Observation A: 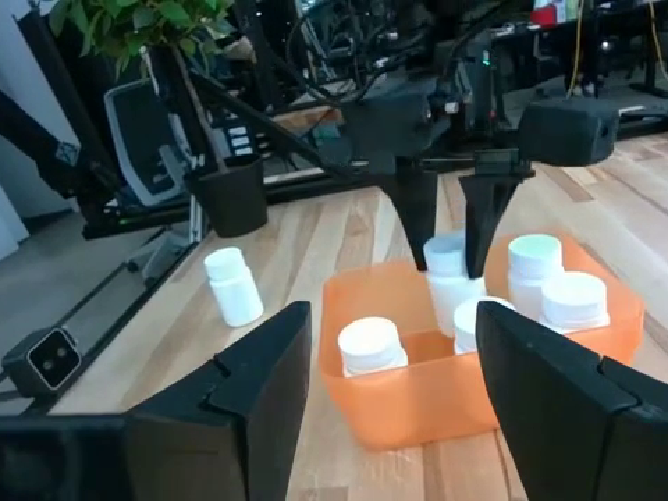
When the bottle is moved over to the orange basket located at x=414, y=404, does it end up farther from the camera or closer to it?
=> closer
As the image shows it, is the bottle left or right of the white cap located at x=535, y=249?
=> left
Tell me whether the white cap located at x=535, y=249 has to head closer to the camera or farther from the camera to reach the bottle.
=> farther
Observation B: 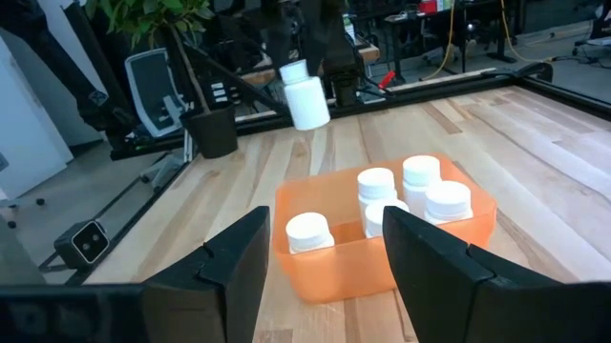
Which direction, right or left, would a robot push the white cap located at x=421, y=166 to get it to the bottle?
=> left
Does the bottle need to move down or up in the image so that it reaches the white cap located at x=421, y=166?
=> down
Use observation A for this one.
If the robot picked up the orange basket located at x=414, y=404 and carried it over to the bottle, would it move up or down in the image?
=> up
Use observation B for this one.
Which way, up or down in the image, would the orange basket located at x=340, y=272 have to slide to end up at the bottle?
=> up
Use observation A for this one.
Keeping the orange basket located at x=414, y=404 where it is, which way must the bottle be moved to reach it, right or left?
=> right
